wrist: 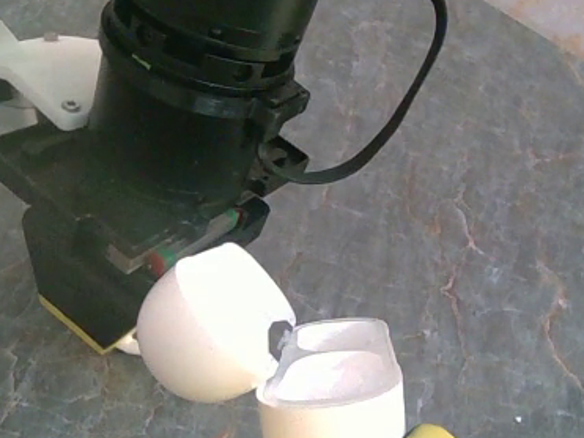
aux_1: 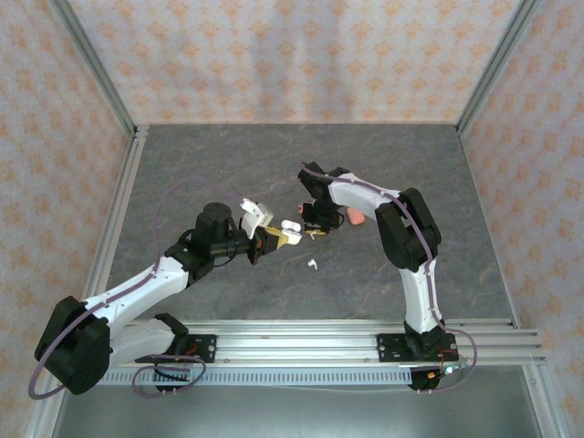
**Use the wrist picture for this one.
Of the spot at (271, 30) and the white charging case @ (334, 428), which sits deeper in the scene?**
the spot at (271, 30)

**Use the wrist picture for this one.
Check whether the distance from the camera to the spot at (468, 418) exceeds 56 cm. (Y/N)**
N

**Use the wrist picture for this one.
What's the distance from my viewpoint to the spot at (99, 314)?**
22.8 cm

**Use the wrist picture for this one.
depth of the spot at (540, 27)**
66.1 cm

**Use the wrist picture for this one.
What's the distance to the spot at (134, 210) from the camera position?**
19.6 cm

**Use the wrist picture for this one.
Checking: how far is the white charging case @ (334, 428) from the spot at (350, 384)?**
1.0 cm

